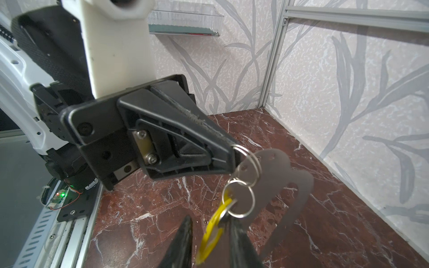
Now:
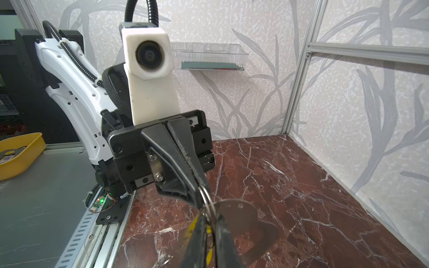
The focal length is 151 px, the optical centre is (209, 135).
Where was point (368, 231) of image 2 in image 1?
[333, 191]
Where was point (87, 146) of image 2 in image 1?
[27, 133]
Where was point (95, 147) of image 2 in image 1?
[38, 133]
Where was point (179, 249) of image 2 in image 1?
[160, 233]
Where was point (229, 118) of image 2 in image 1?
[205, 92]
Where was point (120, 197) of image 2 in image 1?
[86, 188]
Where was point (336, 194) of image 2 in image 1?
[308, 161]
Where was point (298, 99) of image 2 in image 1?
[275, 71]
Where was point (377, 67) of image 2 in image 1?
[351, 33]
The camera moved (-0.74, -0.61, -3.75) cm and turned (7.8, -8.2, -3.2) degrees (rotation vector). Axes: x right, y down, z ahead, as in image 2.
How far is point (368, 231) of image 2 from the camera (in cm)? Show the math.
Same point in image 1: (333, 191)
Lens distortion: small, but non-square pixels can throw off triangulation
Depth by eye ≈ 40.2 cm
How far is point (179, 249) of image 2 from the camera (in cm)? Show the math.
Same point in image 1: (160, 233)
Lens distortion: small, but non-square pixels can throw off triangulation
Depth by eye ≈ 37.0 cm
